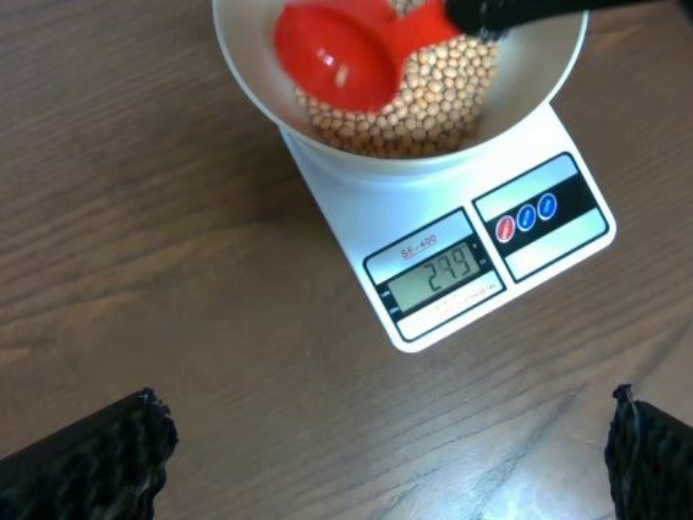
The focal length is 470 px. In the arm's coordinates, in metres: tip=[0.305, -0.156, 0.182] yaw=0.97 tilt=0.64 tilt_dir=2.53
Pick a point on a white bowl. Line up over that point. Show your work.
White bowl: at (539, 49)
Where the gripper would land: (389, 375)
Gap right in the image ≈ 0.072 m
Gap up in the image ≈ 0.162 m
Image right, in the arm's axes = (cos(yaw), sin(yaw)) = (cos(0.97), sin(0.97)) = (0.565, 0.825)
Image up, in the arm's axes = (-sin(yaw), cos(yaw)) = (-0.825, 0.565)
Move = gap right × image right + gap up × image up = 0.072 × (0.565, 0.825) + 0.162 × (-0.825, 0.565) = (-0.093, 0.151) m
Goal = tip + move = (0.305, -0.156) + (-0.093, 0.151) = (0.212, -0.005) m
Distance to move = √((-0.093)² + 0.151²) = 0.177 m
Already lined up (within 0.02 m)? 0.177 ≥ 0.02, so no
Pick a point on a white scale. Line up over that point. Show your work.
White scale: at (458, 237)
Where the gripper would land: (389, 375)
Gap right in the image ≈ 0.039 m
Gap up in the image ≈ 0.080 m
Image right, in the arm's axes = (cos(yaw), sin(yaw)) = (cos(0.97), sin(0.97)) = (0.565, 0.825)
Image up, in the arm's axes = (-sin(yaw), cos(yaw)) = (-0.825, 0.565)
Move = gap right × image right + gap up × image up = 0.039 × (0.565, 0.825) + 0.080 × (-0.825, 0.565) = (-0.044, 0.077) m
Goal = tip + move = (0.305, -0.156) + (-0.044, 0.077) = (0.261, -0.079) m
Distance to move = √((-0.044)² + 0.077²) = 0.089 m
Already lined up (within 0.02 m)? 0.089 ≥ 0.02, so no
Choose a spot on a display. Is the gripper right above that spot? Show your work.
Display: at (452, 267)
Where the gripper would land: (389, 375)
Gap right in the image ≈ 0.035 m
Gap up in the image ≈ 0.062 m
Image right, in the arm's axes = (cos(yaw), sin(yaw)) = (cos(0.97), sin(0.97)) = (0.565, 0.825)
Image up, in the arm's axes = (-sin(yaw), cos(yaw)) = (-0.825, 0.565)
Move = gap right × image right + gap up × image up = 0.035 × (0.565, 0.825) + 0.062 × (-0.825, 0.565) = (-0.031, 0.064) m
Goal = tip + move = (0.305, -0.156) + (-0.031, 0.064) = (0.274, -0.092) m
Distance to move = √((-0.031)² + 0.064²) = 0.071 m
Lined up (within 0.02 m)? 0.071 ≥ 0.02, so no
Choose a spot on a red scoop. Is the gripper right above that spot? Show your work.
Red scoop: at (347, 44)
Where the gripper would land: (389, 375)
Gap right in the image ≈ -0.022 m
Gap up in the image ≈ 0.158 m
Image right, in the arm's axes = (cos(yaw), sin(yaw)) = (cos(0.97), sin(0.97)) = (0.565, 0.825)
Image up, in the arm's axes = (-sin(yaw), cos(yaw)) = (-0.825, 0.565)
Move = gap right × image right + gap up × image up = -0.022 × (0.565, 0.825) + 0.158 × (-0.825, 0.565) = (-0.143, 0.071) m
Goal = tip + move = (0.305, -0.156) + (-0.143, 0.071) = (0.162, -0.085) m
Distance to move = √((-0.143)² + 0.071²) = 0.160 m
Lined up (within 0.02 m)? 0.160 ≥ 0.02, so no
